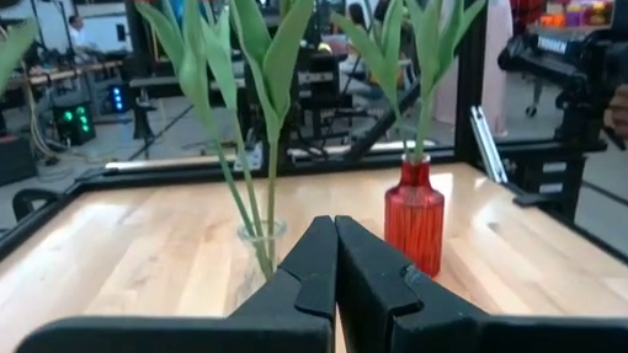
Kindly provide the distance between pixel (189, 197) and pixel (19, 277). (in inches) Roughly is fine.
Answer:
About 11 in, straight-line.
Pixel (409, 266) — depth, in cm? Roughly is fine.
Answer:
Roughly 8 cm.
